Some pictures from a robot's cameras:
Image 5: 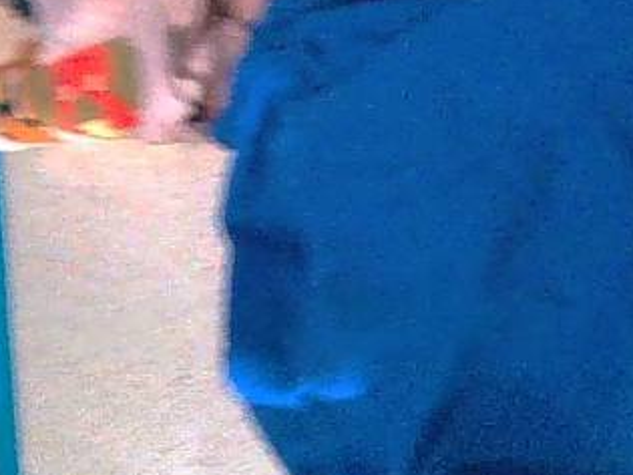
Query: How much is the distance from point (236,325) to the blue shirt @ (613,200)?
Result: About 15.7 cm apart.
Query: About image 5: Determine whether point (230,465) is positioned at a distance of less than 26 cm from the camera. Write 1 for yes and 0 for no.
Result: 0
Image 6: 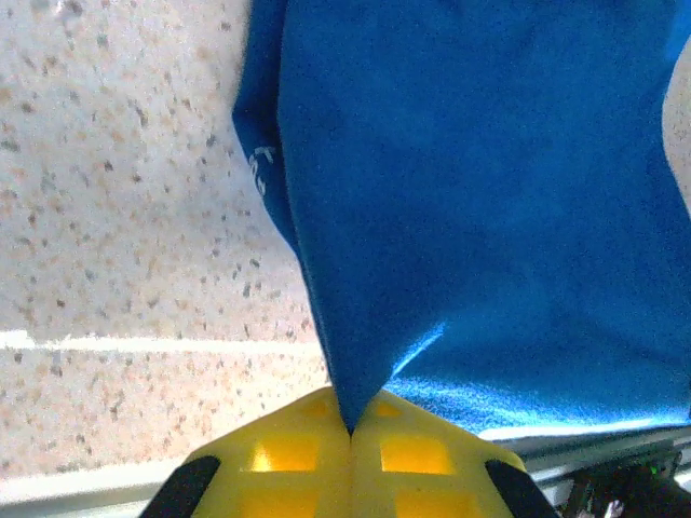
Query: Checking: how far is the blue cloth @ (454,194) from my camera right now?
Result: Estimated at 18.5 cm.
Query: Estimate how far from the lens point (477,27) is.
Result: 17.4 cm or so.
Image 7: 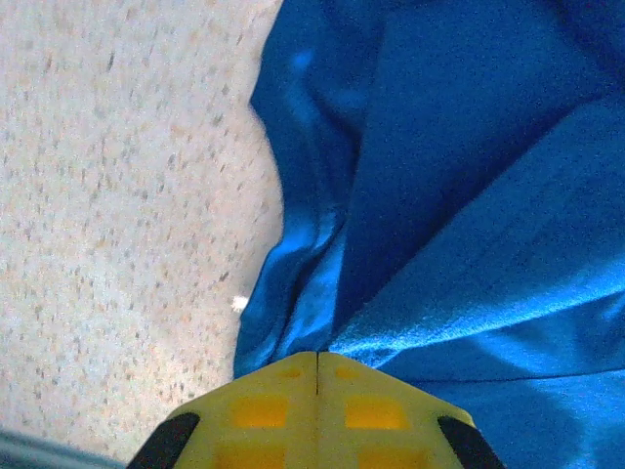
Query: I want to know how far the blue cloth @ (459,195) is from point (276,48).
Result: Close to 10.4 cm.
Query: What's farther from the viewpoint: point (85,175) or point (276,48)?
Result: Point (85,175), it's more distant.
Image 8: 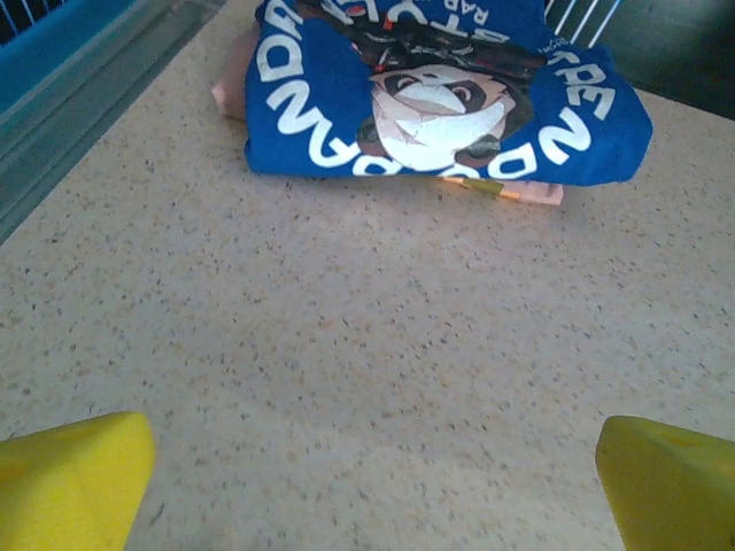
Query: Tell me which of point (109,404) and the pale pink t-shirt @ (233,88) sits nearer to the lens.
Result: Point (109,404), by the look of it.
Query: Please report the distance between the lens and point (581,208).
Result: It's roughly 33.5 cm from the lens.
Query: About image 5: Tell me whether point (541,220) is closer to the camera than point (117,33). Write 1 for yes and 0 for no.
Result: 1
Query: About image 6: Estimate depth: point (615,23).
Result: Roughly 22.2 cm from the viewpoint.
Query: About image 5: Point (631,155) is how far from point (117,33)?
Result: Just about 25.2 cm.
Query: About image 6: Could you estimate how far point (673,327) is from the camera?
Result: I'd estimate 27.3 cm.
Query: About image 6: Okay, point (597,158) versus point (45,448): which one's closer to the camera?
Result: That's point (45,448).
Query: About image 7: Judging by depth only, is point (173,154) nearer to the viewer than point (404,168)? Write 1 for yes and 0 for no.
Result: 0
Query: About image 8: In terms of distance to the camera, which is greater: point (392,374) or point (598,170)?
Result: Point (598,170) is more distant.
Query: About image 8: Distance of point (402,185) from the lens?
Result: Roughly 30.9 cm.
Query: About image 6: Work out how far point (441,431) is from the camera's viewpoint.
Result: 7.1 cm or so.
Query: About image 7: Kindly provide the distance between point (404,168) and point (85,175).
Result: Around 16.2 cm.
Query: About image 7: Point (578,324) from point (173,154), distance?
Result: That's roughly 21.5 cm.
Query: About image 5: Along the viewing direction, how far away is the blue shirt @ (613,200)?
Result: The depth is 21.7 cm.
